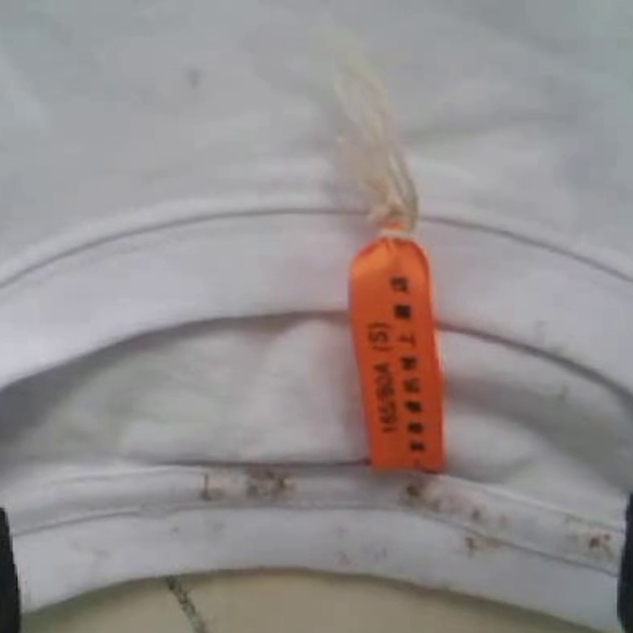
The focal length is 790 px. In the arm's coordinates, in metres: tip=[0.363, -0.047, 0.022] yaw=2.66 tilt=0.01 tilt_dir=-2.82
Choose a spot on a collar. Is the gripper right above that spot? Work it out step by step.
Collar: pixel (278, 497)
Spot straight below the gripper: (313, 454)
Gap right in the image: about -0.007 m
Gap up in the image: about -0.010 m
Image right, in the arm's axes = (cos(yaw), sin(yaw)) = (cos(2.66), sin(2.66)) = (-0.886, 0.463)
Image up, in the arm's axes = (-sin(yaw), cos(yaw)) = (-0.463, -0.886)
Move = gap right * image right + gap up * image up = -0.007 * (-0.886, 0.463) + (-0.010) * (-0.463, -0.886) = (0.011, 0.006) m
Goal = tip + move = (0.363, -0.047) + (0.011, 0.006) = (0.374, -0.041) m
Distance to move = sqrt(0.011^2 + 0.006^2) = 0.013 m
Lined up (within 0.02 m)? 0.013 < 0.02, so yes
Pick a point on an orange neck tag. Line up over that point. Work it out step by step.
Orange neck tag: pixel (395, 354)
Spot straight below the gripper: (313, 454)
Gap right in the image: about 0.013 m
Gap up in the image: about 0.024 m
Image right, in the arm's axes = (cos(yaw), sin(yaw)) = (cos(2.66), sin(2.66)) = (-0.886, 0.463)
Image up, in the arm's axes = (-sin(yaw), cos(yaw)) = (-0.463, -0.886)
Move = gap right * image right + gap up * image up = 0.013 * (-0.886, 0.463) + 0.024 * (-0.463, -0.886) = (-0.023, -0.015) m
Goal = tip + move = (0.363, -0.047) + (-0.023, -0.015) = (0.340, -0.062) m
Distance to move = sqrt((-0.023)^2 + (-0.015)^2) = 0.027 m
Already lined up (within 0.02 m)? 0.027 >= 0.02, so no
